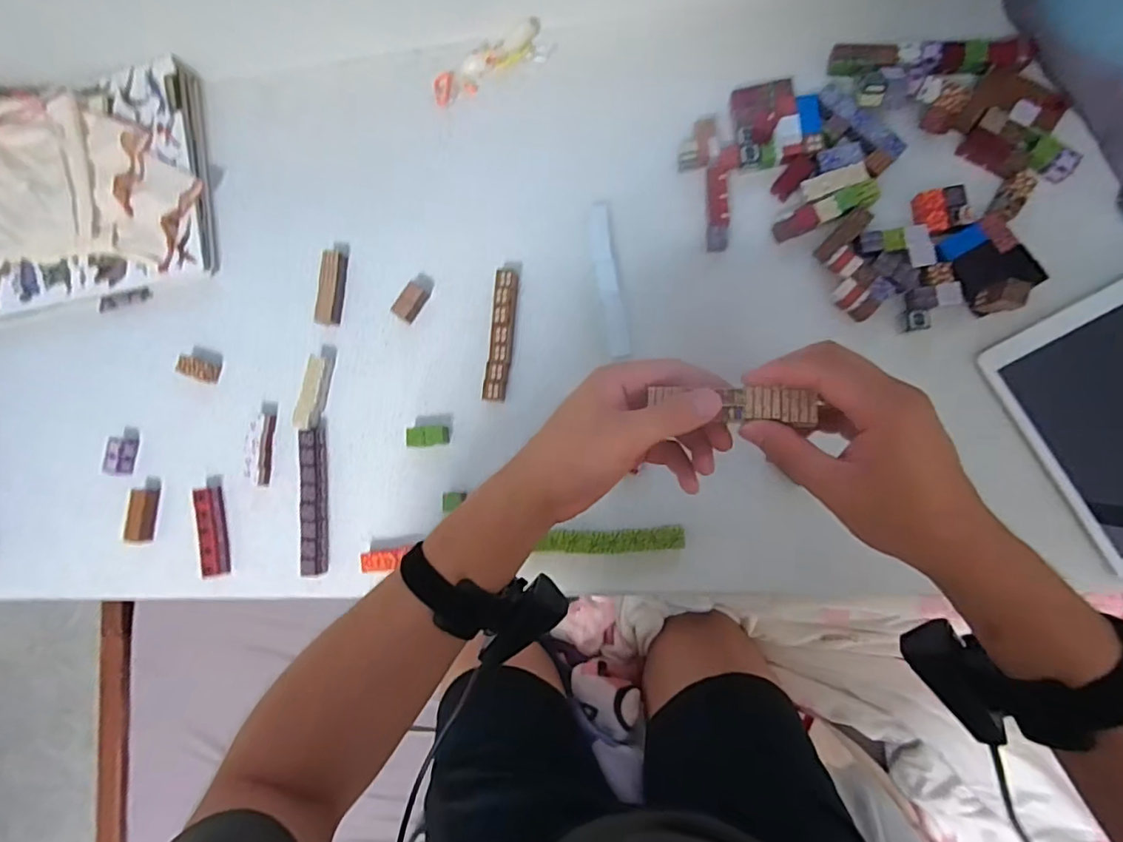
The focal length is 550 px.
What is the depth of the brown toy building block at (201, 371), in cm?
64.8
